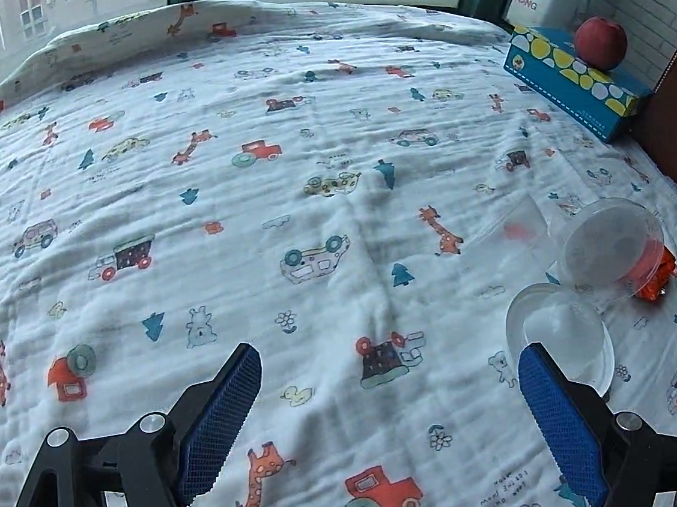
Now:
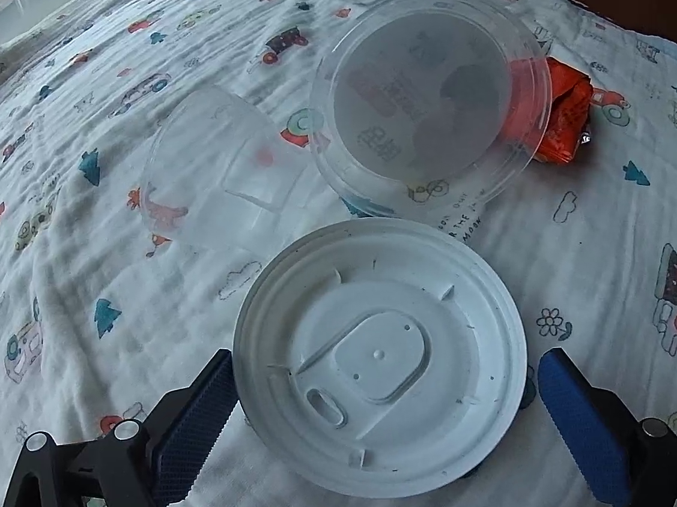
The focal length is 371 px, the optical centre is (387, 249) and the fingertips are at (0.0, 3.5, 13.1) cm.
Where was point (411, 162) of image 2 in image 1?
[585, 272]
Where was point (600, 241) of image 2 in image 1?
[652, 346]
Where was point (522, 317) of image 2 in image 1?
[614, 363]
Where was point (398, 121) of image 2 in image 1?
[590, 251]
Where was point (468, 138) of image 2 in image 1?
[612, 271]
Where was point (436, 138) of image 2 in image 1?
[599, 265]
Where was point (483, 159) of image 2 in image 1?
[612, 284]
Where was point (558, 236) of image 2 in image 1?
[634, 336]
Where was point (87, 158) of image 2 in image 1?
[384, 165]
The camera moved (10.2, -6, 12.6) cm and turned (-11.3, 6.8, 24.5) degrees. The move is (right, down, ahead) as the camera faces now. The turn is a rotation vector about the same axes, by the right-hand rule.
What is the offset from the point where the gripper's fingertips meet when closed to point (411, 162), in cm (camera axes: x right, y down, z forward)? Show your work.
Same point in image 1: (585, 272)
Lens distortion: too large to triangulate
Estimated depth ≈ 15.5 cm
Right of the camera = (x - centre x) · depth / focal length = (411 - 387) · 15.5 / 371 = 1.0 cm
Down from the camera = (y - centre y) · depth / focal length = (162 - 249) · 15.5 / 371 = -3.6 cm
From the fingertips = (right, down, depth) - fingertips = (1.0, -3.6, 15.5) - (0.0, 3.5, 13.1) = (1.0, -7.1, 2.4) cm
Between the fingers? no
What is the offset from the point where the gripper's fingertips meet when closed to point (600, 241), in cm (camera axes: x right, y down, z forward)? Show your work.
Same point in image 1: (652, 346)
Lens distortion: too large to triangulate
Estimated depth ≈ 15.3 cm
Right of the camera ≈ 10.0 cm
Down from the camera ≈ -0.4 cm
From the fingertips = (right, down, depth) - fingertips = (10.0, -0.4, 15.3) - (0.0, 3.5, 13.1) = (10.0, -3.9, 2.2) cm
Between the fingers? no
